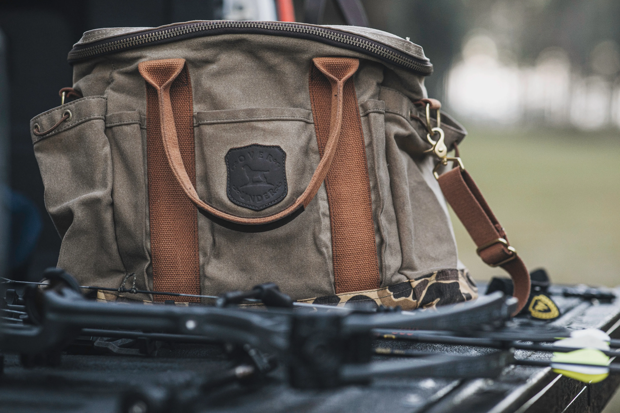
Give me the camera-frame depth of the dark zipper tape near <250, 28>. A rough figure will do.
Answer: The distance from the camera to the dark zipper tape near <250, 28> is 85 cm.
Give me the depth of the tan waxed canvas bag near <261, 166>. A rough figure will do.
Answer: The distance from the camera to the tan waxed canvas bag near <261, 166> is 83 cm.
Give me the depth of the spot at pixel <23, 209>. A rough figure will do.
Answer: The distance from the camera to the spot at pixel <23, 209> is 127 cm.
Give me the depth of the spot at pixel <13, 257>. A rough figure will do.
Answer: The distance from the camera to the spot at pixel <13, 257> is 123 cm.
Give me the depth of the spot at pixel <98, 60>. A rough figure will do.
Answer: The distance from the camera to the spot at pixel <98, 60> is 87 cm.
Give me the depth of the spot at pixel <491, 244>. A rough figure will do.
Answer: The distance from the camera to the spot at pixel <491, 244> is 90 cm.
